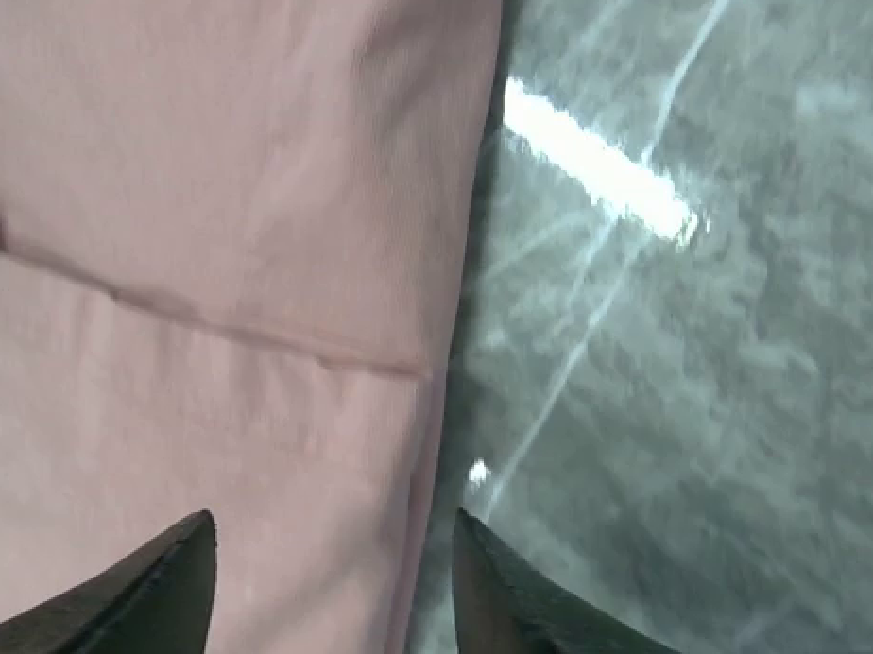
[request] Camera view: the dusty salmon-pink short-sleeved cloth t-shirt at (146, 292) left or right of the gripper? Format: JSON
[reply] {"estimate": "left"}
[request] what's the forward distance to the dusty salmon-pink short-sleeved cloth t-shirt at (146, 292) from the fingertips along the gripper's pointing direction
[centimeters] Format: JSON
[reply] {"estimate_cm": 10.1}
